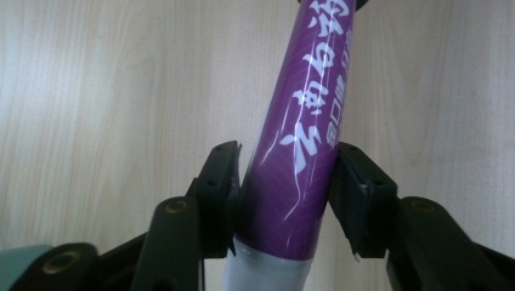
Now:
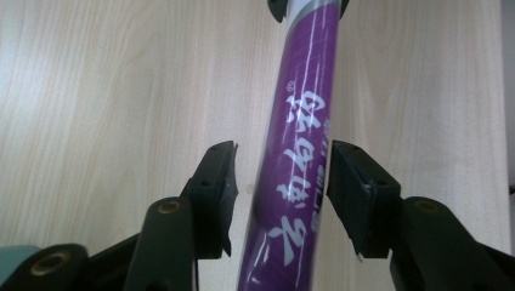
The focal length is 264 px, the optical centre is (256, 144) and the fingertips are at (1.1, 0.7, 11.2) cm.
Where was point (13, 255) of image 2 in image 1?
[29, 255]
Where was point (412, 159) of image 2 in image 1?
[451, 146]
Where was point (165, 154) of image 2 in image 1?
[171, 149]
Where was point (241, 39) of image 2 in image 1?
[246, 17]
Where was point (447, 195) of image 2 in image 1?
[497, 188]
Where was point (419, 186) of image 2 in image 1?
[460, 177]
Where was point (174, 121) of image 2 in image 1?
[178, 113]
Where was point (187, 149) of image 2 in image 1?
[194, 143]
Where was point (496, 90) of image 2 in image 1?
out of view
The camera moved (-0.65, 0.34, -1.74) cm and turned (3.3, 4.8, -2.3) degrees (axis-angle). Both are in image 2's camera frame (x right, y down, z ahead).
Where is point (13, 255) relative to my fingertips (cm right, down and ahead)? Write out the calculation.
In image 1: (29, 255)
Lens distortion: small
Corrected for the turn = (29, 255) rotated by (-3.3, -4.8, 2.3) degrees = (-25, 273)
Parallax in x = -25 - 13 = -38 px
Pixels from centre = -25 - 256 = -281 px
Depth = (focal length * move right - pixels from centre * move ahead) / parallax = (264 * (-0.65) - (-281) * (-1.74)) / (-38) = (-171.6 - 488.94) / (-38) = -660.54 / (-38) = 17.4 cm
Right of the camera = (x - centre x) * depth / focal length = (13 - 256) * 17.4 / 264 = -16.0 cm
Down from the camera = (y - centre y) * depth / focal length = (255 - 144) * 17.4 / 264 = 7.3 cm
Offset = (right, down, depth) - fingertips = (-16.0, 7.3, 17.4) - (1.1, 0.7, 11.2) = (-17.1, 6.6, 6.2) cm
If I closed now, would that point be between the fingertips? no
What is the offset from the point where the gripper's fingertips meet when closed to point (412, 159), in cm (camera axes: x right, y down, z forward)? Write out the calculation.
In image 1: (451, 146)
Lens distortion: small
Corrected for the turn = (451, 146) rotated by (-3.3, -4.8, 2.3) degrees = (419, 168)
Parallax in y = 168 - 159 = 9 px, too small to triangulate
Estimated depth ≈ 16.0 cm
Right of the camera = (x - centre x) * depth / focal length = (412 - 256) * 16.0 / 264 = 9.5 cm
Down from the camera = (y - centre y) * depth / focal length = (159 - 144) * 16.0 / 264 = 0.9 cm
Offset = (right, down, depth) - fingertips = (9.5, 0.9, 16.0) - (1.1, 0.7, 11.2) = (8.4, 0.2, 4.8) cm
If I closed now, would that point be between the fingertips? no
